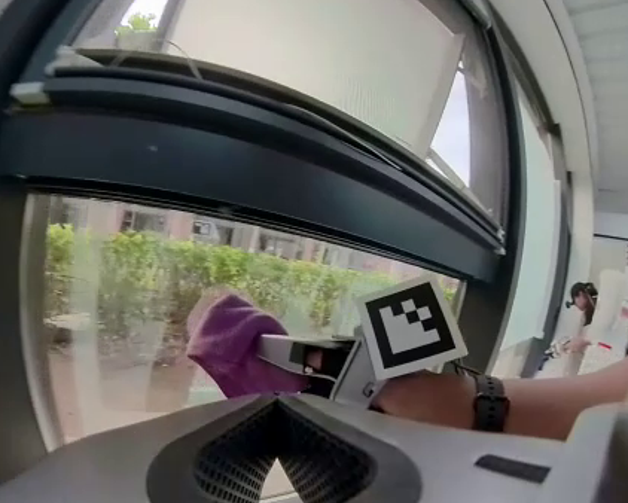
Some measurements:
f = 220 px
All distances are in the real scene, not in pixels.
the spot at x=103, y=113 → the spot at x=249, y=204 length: 15.1 cm
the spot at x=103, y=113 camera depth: 12.5 cm
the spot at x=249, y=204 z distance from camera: 19.6 cm
